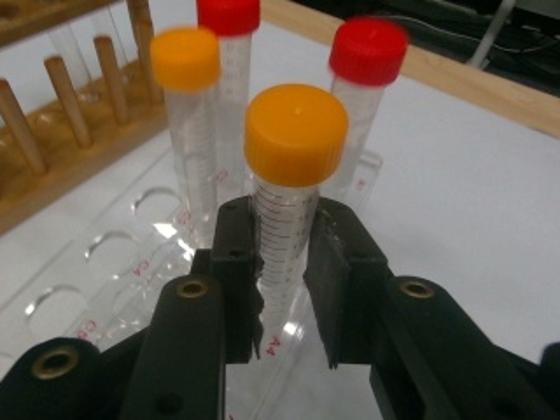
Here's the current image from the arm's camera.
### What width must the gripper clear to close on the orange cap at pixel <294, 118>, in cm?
~1.7 centimeters

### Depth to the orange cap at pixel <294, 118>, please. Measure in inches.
~2.5 inches

